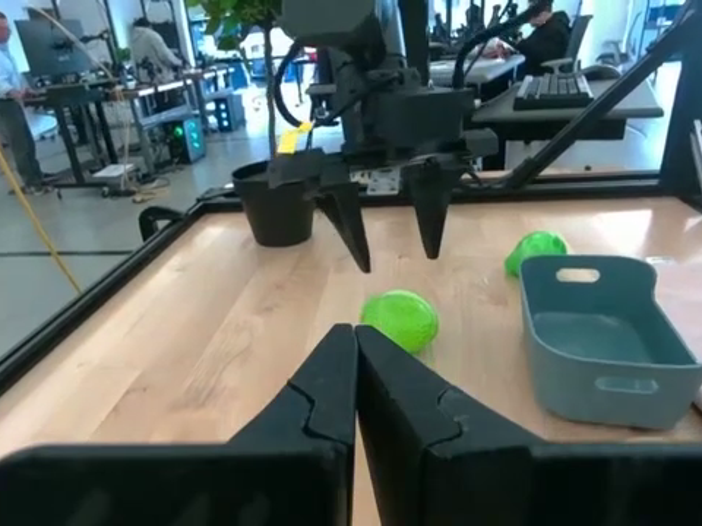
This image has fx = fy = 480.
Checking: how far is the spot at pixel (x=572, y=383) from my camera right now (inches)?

The camera is 12.2 in from the spot at pixel (x=572, y=383).

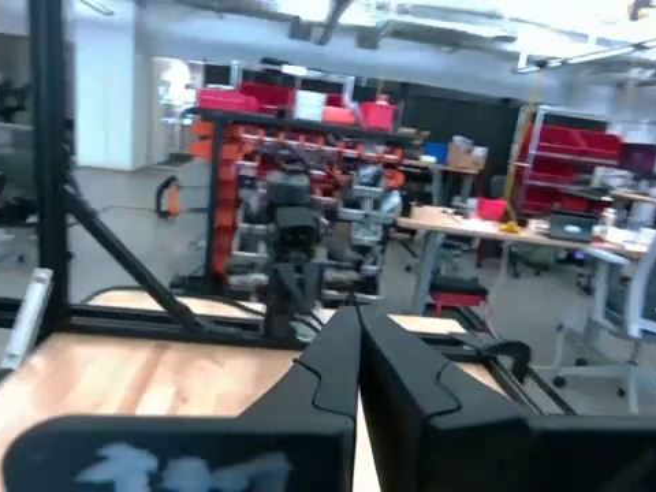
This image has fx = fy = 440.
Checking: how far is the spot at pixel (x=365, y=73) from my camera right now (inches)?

The camera is 180.3 in from the spot at pixel (x=365, y=73).

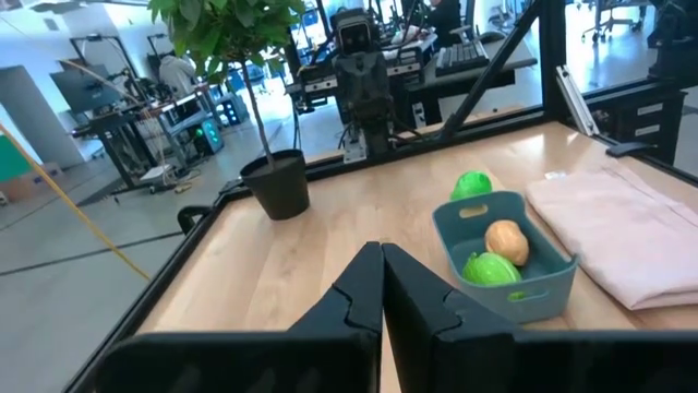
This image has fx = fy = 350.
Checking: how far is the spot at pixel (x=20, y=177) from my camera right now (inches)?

The camera is 203.4 in from the spot at pixel (x=20, y=177).

